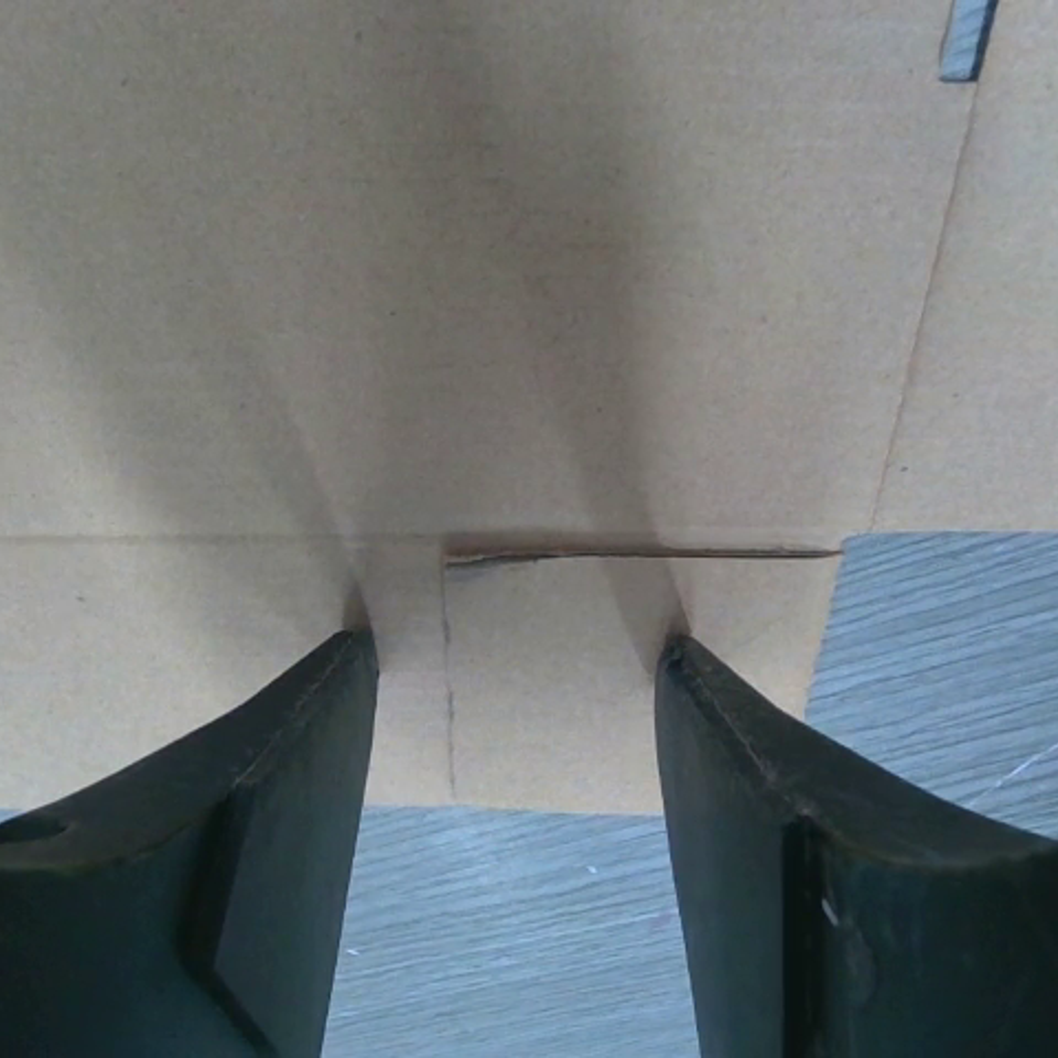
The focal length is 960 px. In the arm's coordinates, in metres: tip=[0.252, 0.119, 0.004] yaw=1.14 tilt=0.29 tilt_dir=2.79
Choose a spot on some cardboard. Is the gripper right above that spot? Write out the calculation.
Cardboard: pixel (203, 314)
Spot straight below the gripper: (507, 656)
Offset right in the picture ≈ -0.037 m
Offset up in the picture ≈ 0.056 m
Picture right, in the arm's axes = (cos(yaw), sin(yaw)) = (cos(1.14), sin(1.14)) = (0.418, 0.909)
Picture up, in the arm's axes = (-sin(yaw), cos(yaw)) = (-0.909, 0.418)
Move = offset right × picture right + offset up × picture up = -0.037 × (0.418, 0.909) + 0.056 × (-0.909, 0.418) = (-0.066, -0.010) m
Goal = tip + move = (0.252, 0.119) + (-0.066, -0.010) = (0.186, 0.109) m
Length of the move = √((-0.066)² + (-0.010)²) = 0.067 m
Lined up (within 0.02 m)? 0.067 ≥ 0.02, so no
